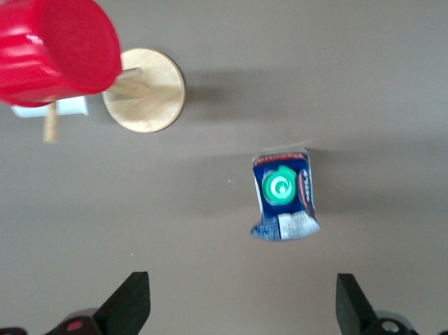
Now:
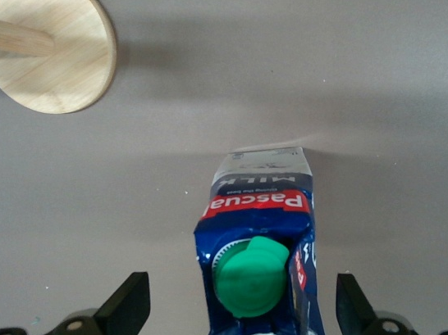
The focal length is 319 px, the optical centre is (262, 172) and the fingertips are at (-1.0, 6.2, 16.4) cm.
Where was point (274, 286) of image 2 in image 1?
[291, 188]
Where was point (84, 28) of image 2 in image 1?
[167, 80]
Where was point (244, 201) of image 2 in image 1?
[274, 157]
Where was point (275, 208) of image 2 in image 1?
[289, 158]
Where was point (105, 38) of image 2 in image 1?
[180, 85]
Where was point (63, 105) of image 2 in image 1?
[152, 126]
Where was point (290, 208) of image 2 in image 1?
[297, 158]
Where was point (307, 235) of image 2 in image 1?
[305, 168]
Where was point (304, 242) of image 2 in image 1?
[303, 170]
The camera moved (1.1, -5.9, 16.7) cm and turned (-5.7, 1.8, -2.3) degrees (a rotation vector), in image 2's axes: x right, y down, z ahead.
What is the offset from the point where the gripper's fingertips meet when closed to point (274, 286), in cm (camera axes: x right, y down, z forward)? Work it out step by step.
In image 1: (291, 188)
Lens distortion: small
Corrected for the turn = (291, 188) rotated by (5.7, -1.8, 2.3) degrees = (281, 157)
Disparity in y = 157 - 286 = -129 px
Pixels from centre = 157 - 172 = -15 px
Depth = (focal length * move down - pixels from centre * move ahead) / disparity = (319 * (-5.9) - (-15) * 16.7) / (-129) = (-1882.1 - (-250.5)) / (-129) = -1631.6 / (-129) = 12.6 cm
Right of the camera = (x - centre x) * depth / focal length = (274 - 262) * 12.6 / 319 = 0.5 cm
Down from the camera = (y - centre y) * depth / focal length = (286 - 172) * 12.6 / 319 = 4.5 cm
From the fingertips = (right, down, depth) - fingertips = (0.5, 4.5, 12.6) - (-1.0, 6.2, 16.4) = (1.5, -1.7, -3.8) cm
Between the fingers? no
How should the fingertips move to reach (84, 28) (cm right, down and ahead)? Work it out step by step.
In image 1: (167, 80)
Lens distortion: small
Corrected for the turn = (167, 80) rotated by (5.7, -1.8, 2.3) degrees = (157, 39)
Disparity in x = 157 - 84 = 73 px
Pixels from centre = 157 - 262 = -105 px
Depth = (focal length * move right - pixels from centre * move ahead) / disparity = (319 * 1.1 - (-105) * 16.7) / 73 = (350.9 - (-1753.5)) / 73 = 2104.4 / 73 = 28.8 cm
Right of the camera ~ -16.3 cm
Down from the camera ~ -13.2 cm
From the fingertips = (right, down, depth) - fingertips = (-16.3, -13.2, 28.8) - (-1.0, 6.2, 16.4) = (-15.3, -19.4, 12.4) cm
Between the fingers? no
